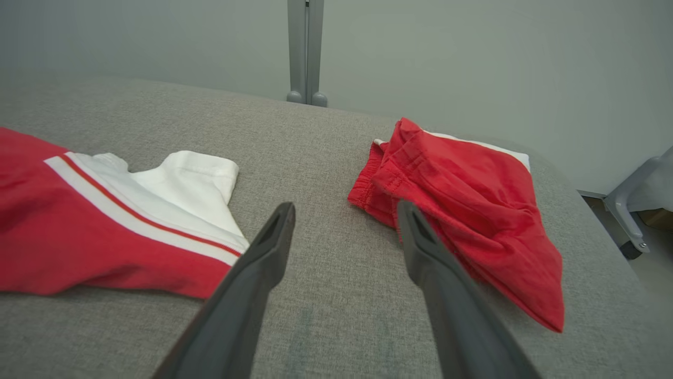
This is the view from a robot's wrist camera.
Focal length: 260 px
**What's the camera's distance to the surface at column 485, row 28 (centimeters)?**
About 49 cm from the camera.

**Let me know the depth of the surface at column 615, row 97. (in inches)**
It's roughly 21 in from the lens.

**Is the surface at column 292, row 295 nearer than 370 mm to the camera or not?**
yes

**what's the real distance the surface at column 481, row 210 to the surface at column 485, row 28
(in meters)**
My estimate is 0.49 m.

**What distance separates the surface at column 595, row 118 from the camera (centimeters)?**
It's 58 cm away.

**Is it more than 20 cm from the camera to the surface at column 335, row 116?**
yes

